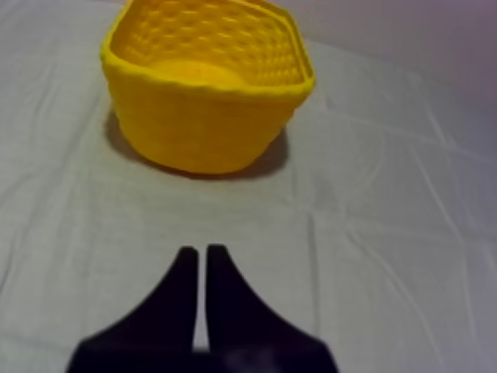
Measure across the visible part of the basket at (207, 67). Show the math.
Actual span ≈ 15.8 cm
Edge pixels: (109, 86), (312, 86)
Apparent span = 312 - 109 = 203 px
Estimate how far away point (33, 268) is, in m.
0.25
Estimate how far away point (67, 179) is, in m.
0.31
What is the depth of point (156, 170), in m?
0.33
